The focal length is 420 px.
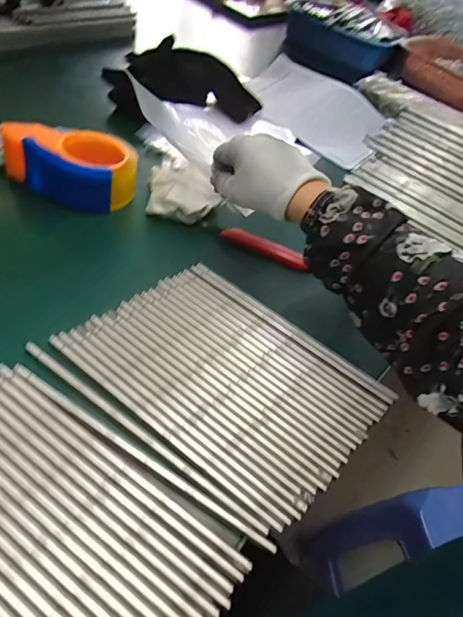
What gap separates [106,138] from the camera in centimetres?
49.4

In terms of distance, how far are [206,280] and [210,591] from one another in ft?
0.91

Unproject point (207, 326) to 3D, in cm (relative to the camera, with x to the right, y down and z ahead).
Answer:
(-2.4, 1.8, 41.5)

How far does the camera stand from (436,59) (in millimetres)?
868

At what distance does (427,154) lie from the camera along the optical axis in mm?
644

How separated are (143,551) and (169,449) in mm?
71

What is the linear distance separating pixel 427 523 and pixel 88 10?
107.3 centimetres

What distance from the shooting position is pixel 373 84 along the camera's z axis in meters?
0.80

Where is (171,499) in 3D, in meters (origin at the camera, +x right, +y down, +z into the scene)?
(-0.044, 0.138, 0.306)

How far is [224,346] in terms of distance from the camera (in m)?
0.40

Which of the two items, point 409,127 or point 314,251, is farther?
point 409,127

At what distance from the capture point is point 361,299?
14.63 inches

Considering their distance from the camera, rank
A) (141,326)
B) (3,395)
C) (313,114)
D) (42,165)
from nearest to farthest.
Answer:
(3,395) → (141,326) → (42,165) → (313,114)

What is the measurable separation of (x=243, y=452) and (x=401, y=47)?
94.4cm

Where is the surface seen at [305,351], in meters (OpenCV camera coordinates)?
(0.073, 0.042, 0.419)

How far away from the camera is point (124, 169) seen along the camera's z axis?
0.49 meters

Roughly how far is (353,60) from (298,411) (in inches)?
32.99

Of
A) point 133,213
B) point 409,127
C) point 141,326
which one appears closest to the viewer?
point 141,326

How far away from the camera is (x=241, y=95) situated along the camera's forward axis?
2.287 ft

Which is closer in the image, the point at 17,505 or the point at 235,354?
the point at 17,505

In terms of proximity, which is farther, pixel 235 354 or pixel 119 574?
pixel 235 354

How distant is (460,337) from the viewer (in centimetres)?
30.9

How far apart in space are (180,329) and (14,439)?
0.546ft
